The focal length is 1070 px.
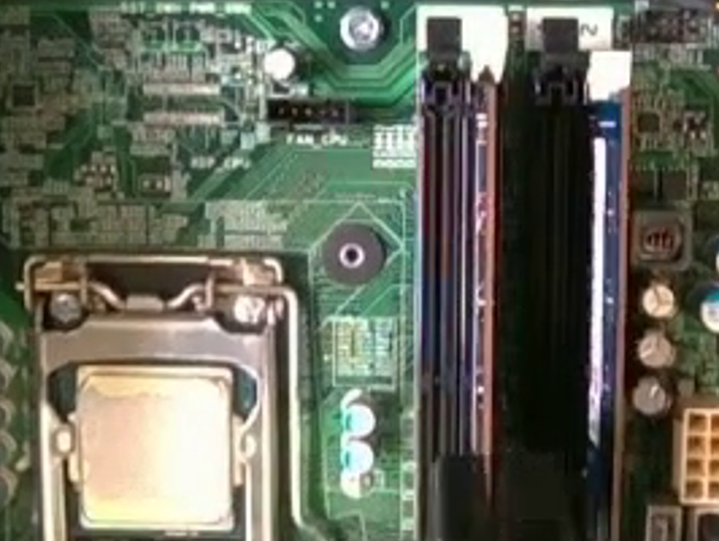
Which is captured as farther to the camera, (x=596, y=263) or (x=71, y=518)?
(x=71, y=518)

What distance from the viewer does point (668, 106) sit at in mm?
201

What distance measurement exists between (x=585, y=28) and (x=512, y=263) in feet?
0.16

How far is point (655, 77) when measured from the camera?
201mm

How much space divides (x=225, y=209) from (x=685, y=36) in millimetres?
94

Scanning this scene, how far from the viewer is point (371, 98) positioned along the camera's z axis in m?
0.20

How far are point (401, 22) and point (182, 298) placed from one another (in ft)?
0.22

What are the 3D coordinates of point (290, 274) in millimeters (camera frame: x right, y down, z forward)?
(-13, 1, 210)

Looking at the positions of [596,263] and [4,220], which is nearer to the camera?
[596,263]

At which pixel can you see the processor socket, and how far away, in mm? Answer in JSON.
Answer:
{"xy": [160, 450], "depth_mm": 212}

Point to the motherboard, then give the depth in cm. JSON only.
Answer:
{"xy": [36, 166], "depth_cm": 21.0}

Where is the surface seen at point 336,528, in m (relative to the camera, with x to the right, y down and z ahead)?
(-0.004, 0.051, 0.217)

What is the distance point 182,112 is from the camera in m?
0.21

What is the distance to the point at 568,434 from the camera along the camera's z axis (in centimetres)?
19.1

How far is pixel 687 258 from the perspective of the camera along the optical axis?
0.20m

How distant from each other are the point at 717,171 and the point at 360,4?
7.6 cm

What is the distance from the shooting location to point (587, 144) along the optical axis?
188 mm

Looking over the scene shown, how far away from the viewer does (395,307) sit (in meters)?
0.21
